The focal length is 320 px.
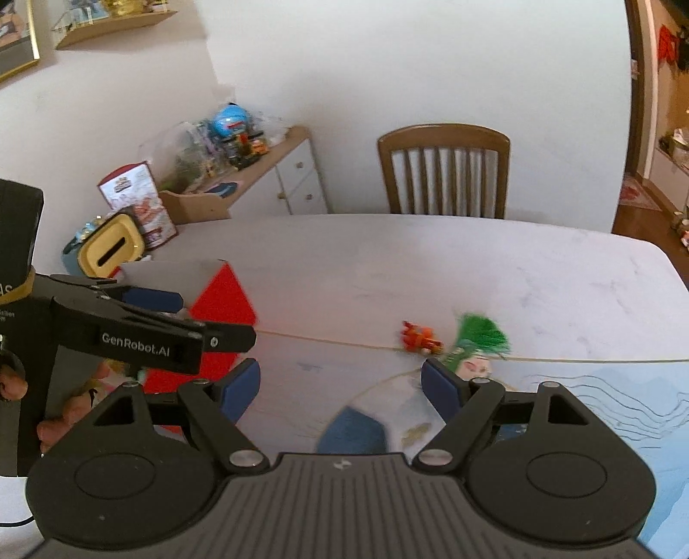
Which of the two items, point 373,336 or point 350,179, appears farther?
point 350,179

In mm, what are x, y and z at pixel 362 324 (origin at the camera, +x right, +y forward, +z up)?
(28, 413, -48)

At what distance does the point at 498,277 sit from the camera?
420mm

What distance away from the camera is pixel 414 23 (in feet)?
2.545

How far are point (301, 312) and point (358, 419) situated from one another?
18.5 cm

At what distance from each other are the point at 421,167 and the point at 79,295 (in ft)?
3.536

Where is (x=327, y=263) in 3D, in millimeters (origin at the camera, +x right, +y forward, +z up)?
(-22, 525, 38)

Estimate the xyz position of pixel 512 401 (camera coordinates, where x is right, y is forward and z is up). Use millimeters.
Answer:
(50, 80, -33)

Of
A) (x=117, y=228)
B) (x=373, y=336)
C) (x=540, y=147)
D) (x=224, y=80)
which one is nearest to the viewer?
(x=373, y=336)

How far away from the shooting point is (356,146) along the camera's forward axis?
45.78 inches

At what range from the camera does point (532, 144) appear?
927 millimetres

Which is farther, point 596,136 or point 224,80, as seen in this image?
point 224,80

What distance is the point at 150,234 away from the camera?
0.710 metres

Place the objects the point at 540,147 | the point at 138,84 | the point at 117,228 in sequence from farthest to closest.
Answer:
the point at 540,147 → the point at 138,84 → the point at 117,228

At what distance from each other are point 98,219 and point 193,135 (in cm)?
46.4

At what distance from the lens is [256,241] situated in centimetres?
63.0

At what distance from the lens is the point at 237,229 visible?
0.693m

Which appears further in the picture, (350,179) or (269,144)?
(350,179)

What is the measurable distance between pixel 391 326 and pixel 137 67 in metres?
1.105

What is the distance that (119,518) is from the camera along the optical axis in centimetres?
3.2

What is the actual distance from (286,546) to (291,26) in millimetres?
1304

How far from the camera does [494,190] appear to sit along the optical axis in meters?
1.004

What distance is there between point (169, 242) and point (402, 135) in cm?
77.9
